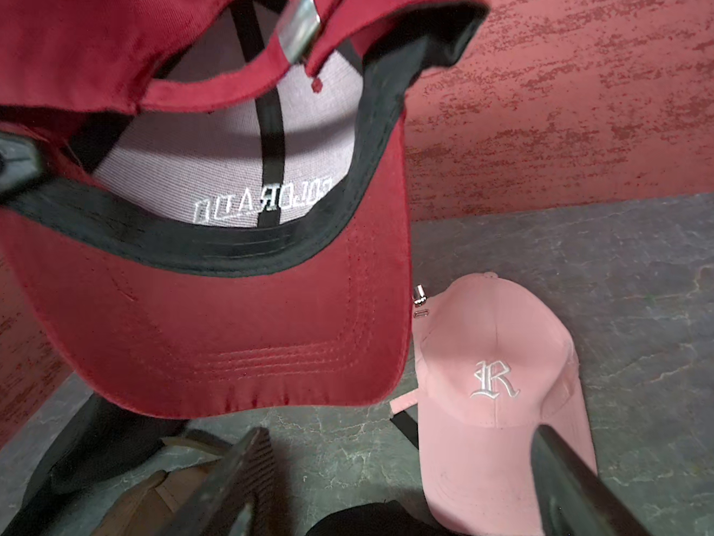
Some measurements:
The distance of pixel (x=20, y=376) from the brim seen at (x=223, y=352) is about 0.748 meters.
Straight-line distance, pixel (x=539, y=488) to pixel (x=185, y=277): 0.183 meters.
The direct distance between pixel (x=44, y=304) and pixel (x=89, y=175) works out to 0.058 meters.
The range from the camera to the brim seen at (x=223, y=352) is 0.210 meters.
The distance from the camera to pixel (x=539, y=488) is 0.092 meters.
